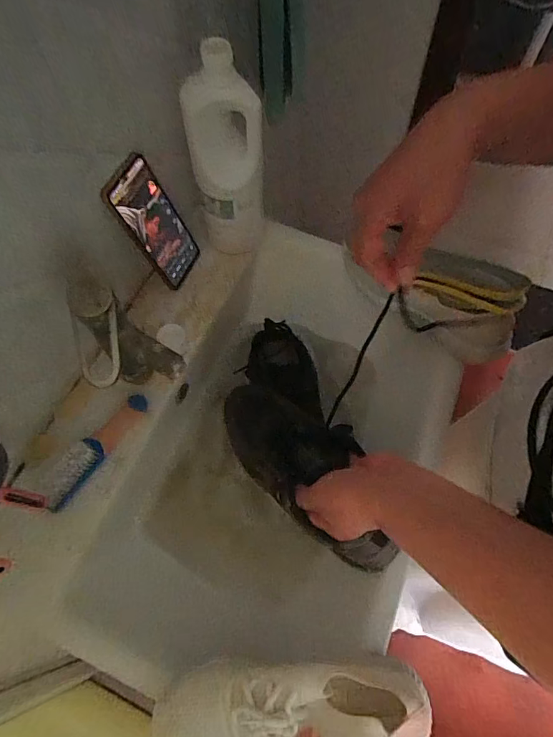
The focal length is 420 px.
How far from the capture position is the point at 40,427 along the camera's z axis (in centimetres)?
52.2

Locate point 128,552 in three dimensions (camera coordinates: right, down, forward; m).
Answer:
(-0.192, 0.239, 0.551)

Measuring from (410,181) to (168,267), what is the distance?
1.255 feet

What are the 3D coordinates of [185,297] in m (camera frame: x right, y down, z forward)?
(-0.133, -0.103, 0.617)

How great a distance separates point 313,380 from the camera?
578mm

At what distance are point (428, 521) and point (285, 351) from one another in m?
0.350

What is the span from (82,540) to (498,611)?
1.410ft

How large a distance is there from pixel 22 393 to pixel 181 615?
32.2 cm

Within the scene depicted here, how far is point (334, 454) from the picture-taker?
0.452 metres

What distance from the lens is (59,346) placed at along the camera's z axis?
0.494 metres

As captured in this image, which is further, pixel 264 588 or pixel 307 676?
pixel 264 588

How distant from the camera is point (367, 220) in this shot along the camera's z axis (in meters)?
0.324

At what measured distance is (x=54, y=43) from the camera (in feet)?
1.269

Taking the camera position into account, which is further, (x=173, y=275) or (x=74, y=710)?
(x=74, y=710)

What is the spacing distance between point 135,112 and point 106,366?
303 millimetres

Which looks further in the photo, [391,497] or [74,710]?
[74,710]

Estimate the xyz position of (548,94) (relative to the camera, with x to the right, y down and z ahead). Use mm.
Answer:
(186, -187, 289)

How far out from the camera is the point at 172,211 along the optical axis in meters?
0.572

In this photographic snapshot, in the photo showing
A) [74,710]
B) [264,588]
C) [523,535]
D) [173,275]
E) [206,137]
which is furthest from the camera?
[74,710]

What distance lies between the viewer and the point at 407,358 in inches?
22.64

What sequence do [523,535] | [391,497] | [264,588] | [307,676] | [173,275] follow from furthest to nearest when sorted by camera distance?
1. [173,275]
2. [264,588]
3. [307,676]
4. [391,497]
5. [523,535]

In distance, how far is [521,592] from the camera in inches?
9.89

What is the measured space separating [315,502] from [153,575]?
280 millimetres
